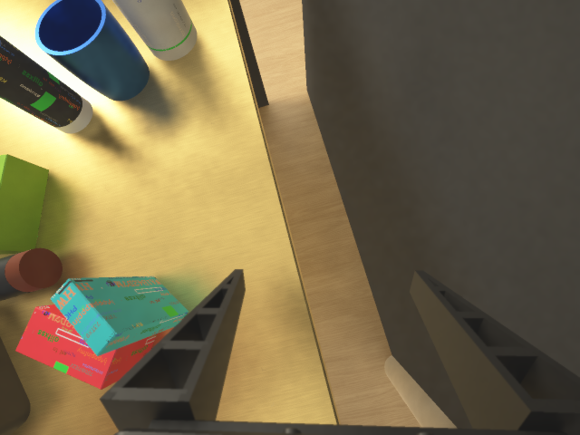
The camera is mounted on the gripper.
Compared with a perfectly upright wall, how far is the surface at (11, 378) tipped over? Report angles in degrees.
0
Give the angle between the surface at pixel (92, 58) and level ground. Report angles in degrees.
89
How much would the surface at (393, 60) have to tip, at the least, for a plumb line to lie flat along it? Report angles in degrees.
0
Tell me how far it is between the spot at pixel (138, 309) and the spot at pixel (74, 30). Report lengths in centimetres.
33.2
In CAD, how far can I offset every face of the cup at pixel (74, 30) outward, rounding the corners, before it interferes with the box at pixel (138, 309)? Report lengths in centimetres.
22.7
